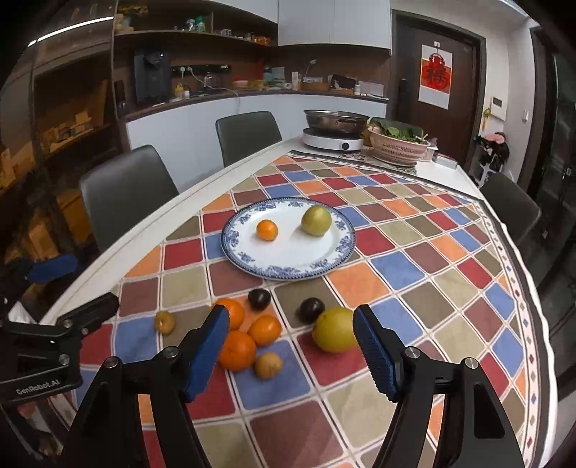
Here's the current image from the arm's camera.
Nearer to camera: point (x=391, y=406), or point (x=122, y=338)?
point (x=391, y=406)

Nearer to camera: point (x=201, y=223), or point (x=140, y=329)?
point (x=140, y=329)

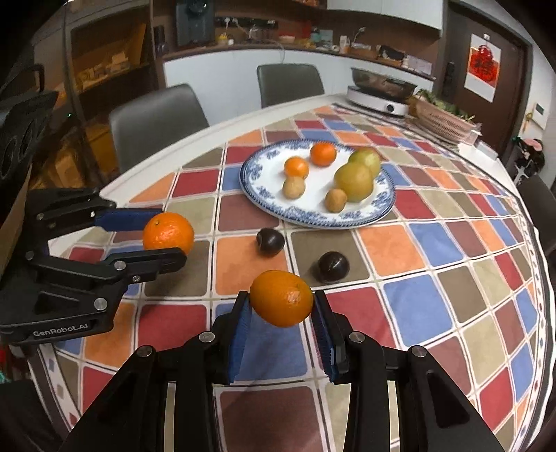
Nearer to camera: point (x=396, y=153), or point (x=179, y=232)?
point (x=179, y=232)

Nearer to camera: point (x=407, y=321), or point (x=142, y=97)?
point (x=407, y=321)

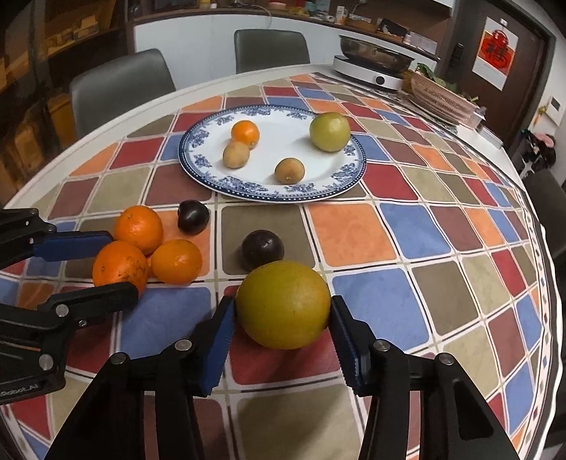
Nearer to camera: point (x=199, y=197), or point (x=440, y=113)?
point (x=199, y=197)

Nearer to camera: point (x=235, y=318), or point (x=229, y=131)?
point (x=235, y=318)

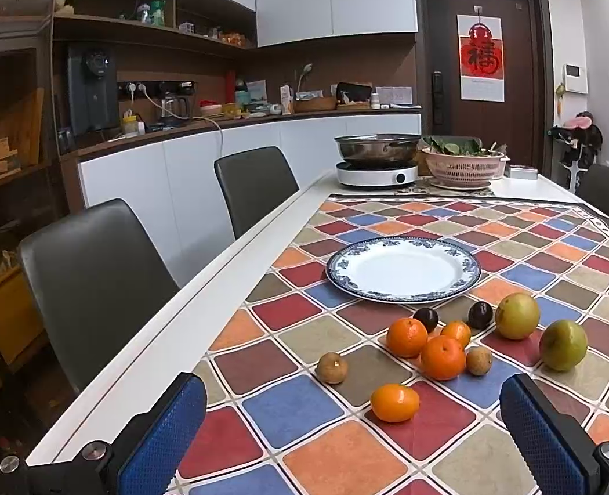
Nearer to camera: point (x=542, y=376), or point (x=303, y=52)?
point (x=542, y=376)

Nearer to camera: point (x=587, y=269), or point (x=171, y=58)?
point (x=587, y=269)

